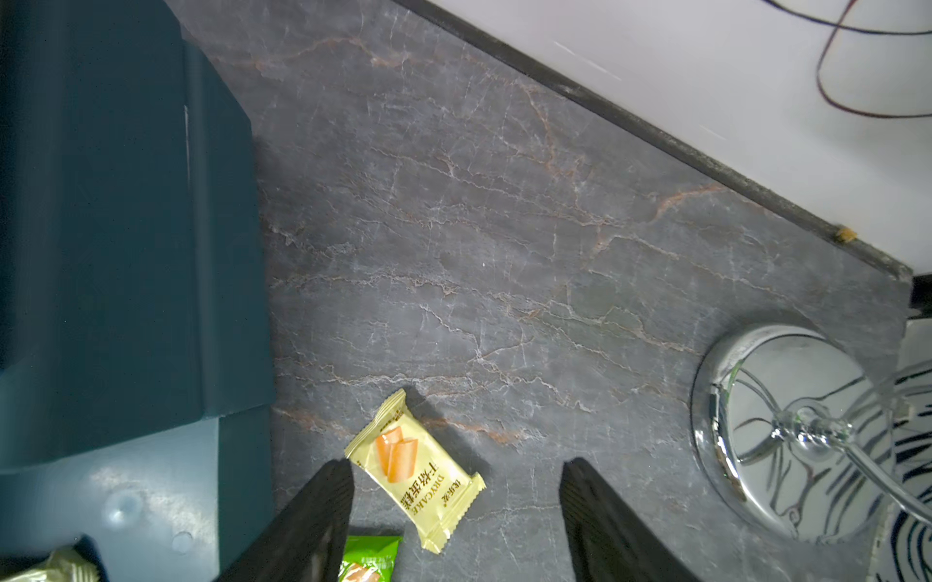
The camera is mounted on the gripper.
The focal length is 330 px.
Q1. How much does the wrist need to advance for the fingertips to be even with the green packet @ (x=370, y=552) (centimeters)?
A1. 5.1

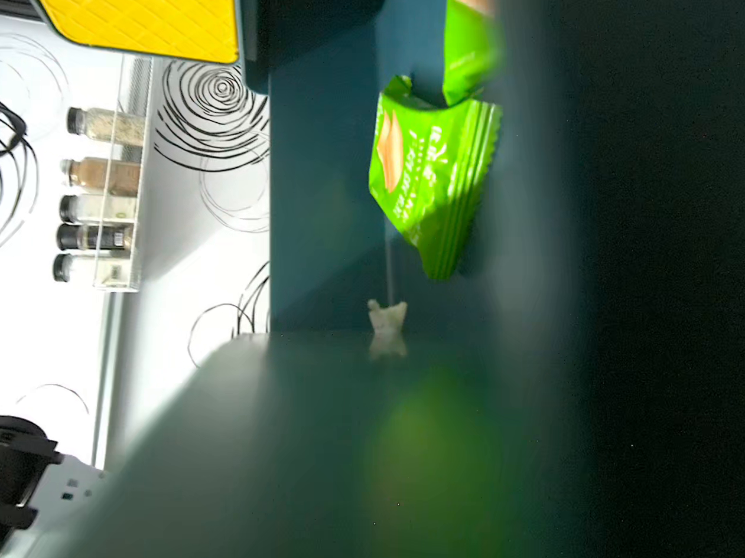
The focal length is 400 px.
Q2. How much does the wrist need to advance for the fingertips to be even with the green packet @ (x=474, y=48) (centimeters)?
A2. 4.9

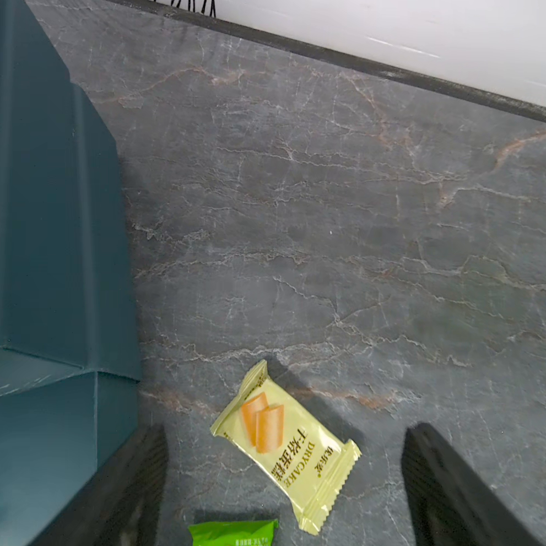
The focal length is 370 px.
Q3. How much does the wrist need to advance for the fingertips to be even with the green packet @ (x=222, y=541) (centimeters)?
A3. 5.4

